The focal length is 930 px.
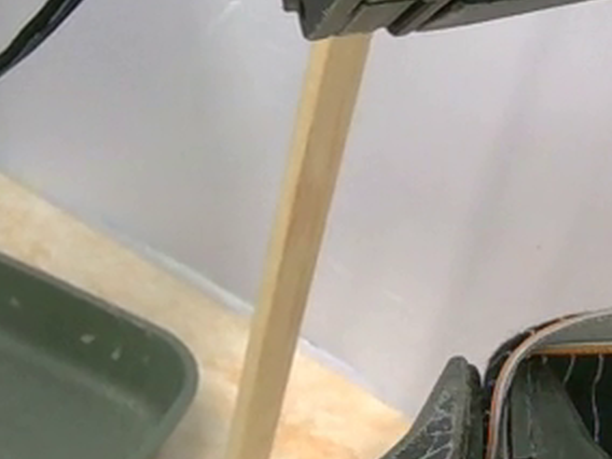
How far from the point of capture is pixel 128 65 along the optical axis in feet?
2.717

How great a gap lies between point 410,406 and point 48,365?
10.66 inches

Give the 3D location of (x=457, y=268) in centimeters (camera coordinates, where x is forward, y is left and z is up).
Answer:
(70.0, -11.5, -2.9)

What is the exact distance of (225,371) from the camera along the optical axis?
768 mm

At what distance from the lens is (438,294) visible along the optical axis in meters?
0.718

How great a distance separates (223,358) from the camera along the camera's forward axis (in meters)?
0.782

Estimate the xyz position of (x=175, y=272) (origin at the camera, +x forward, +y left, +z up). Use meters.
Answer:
(0.868, 0.108, -0.038)

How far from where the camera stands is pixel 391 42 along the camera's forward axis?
677 millimetres

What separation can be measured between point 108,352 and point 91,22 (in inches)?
11.31

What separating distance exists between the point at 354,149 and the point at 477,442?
62.3cm

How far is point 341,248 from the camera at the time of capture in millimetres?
760

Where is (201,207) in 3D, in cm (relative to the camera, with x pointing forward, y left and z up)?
(83.5, 8.3, 1.8)

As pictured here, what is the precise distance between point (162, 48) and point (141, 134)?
82mm

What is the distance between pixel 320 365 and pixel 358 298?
2.82 inches

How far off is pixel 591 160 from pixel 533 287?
109 millimetres

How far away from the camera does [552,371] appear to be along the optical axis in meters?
0.140

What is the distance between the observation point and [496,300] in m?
0.689

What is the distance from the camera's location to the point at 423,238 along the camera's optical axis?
2.331ft
